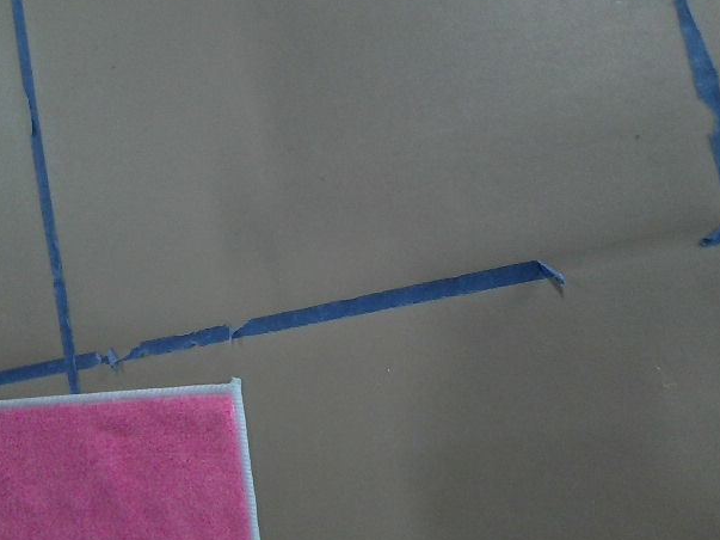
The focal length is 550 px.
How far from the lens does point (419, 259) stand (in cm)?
30.0

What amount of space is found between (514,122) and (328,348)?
0.519 ft

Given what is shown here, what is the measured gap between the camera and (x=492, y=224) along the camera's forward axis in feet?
0.94

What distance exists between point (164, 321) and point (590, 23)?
29.5 cm

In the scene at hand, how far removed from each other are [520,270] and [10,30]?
0.40m

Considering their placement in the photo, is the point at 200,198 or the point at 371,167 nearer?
the point at 371,167

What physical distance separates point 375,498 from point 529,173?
0.636 ft

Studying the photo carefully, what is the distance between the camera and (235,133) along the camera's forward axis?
1.104 ft

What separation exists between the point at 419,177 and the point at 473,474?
160 millimetres

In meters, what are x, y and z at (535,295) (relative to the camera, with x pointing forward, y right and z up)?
(0.281, 0.089, -0.013)

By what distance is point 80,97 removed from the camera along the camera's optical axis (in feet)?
1.23

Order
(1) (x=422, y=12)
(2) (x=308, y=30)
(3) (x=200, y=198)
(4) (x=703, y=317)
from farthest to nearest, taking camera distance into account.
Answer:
(3) (x=200, y=198) → (2) (x=308, y=30) → (1) (x=422, y=12) → (4) (x=703, y=317)

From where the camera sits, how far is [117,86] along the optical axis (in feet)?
1.20

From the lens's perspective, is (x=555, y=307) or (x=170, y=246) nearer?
(x=555, y=307)

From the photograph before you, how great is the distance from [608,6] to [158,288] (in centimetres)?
30.0

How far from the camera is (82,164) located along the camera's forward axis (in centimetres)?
37.4

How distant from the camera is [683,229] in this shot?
260 mm

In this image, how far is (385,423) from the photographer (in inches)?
12.01

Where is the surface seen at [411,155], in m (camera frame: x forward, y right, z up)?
(0.302, 0.028, 0.062)

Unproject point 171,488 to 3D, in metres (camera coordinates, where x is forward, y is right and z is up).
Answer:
(0.347, -0.119, -0.137)

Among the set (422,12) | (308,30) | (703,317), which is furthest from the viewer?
(308,30)

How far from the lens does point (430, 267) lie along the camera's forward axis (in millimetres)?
298

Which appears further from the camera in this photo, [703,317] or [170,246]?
[170,246]
